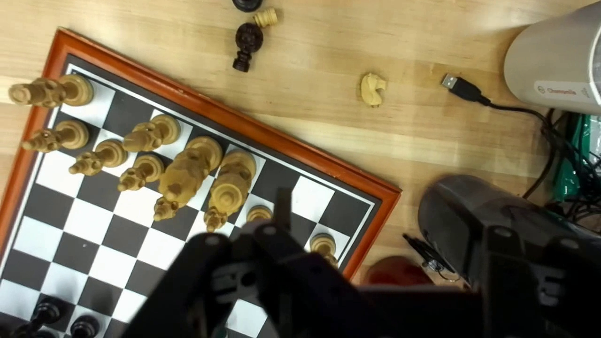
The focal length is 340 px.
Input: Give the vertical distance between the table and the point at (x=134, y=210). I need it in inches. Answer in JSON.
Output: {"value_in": 0.8}
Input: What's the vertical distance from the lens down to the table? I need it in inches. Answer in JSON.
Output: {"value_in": 14.4}
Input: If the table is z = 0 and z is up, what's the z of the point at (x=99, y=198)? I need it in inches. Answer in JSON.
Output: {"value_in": 0.8}
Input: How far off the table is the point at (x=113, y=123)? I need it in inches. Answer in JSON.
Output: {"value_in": 0.8}
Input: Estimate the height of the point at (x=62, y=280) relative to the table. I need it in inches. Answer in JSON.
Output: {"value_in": 0.8}
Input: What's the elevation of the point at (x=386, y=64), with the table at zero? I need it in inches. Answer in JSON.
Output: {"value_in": 0.0}
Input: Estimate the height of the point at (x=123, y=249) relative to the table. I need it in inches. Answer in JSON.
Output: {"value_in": 0.8}
